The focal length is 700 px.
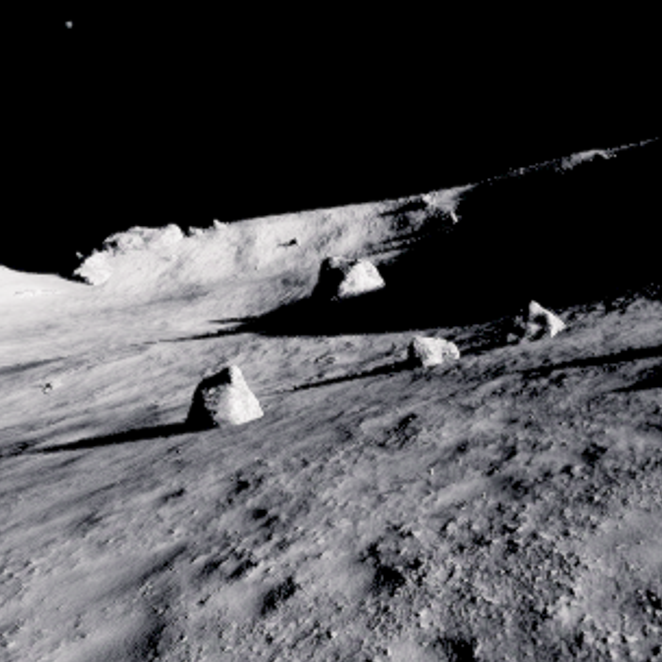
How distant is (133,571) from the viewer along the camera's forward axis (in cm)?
793

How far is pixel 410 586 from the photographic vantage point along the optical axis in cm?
622

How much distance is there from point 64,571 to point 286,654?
3.83 m

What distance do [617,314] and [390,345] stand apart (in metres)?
11.5

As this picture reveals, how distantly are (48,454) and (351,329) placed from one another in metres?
22.2

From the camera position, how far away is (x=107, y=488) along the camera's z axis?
11.7m

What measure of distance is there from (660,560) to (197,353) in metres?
33.8

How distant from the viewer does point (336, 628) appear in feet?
19.2

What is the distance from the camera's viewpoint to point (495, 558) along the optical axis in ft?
20.9

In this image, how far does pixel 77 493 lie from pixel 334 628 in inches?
289

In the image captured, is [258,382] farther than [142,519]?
Yes

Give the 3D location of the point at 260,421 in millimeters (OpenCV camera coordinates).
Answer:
(-1504, 1902, 15215)

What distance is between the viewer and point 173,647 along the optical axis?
613 cm

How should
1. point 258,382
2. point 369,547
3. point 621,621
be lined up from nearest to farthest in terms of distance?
point 621,621 → point 369,547 → point 258,382

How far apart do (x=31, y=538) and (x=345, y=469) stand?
4.30 meters

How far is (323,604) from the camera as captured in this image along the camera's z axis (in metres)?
6.28

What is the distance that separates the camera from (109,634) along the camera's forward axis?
662 centimetres

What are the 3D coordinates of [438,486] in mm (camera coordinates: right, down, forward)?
(1297, 1839, 8479)

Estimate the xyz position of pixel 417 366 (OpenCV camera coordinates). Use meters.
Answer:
(2.38, 0.95, 19.23)

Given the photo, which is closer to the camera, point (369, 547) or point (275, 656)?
point (275, 656)

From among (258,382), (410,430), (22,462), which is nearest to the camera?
(410,430)

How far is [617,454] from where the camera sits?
810 centimetres
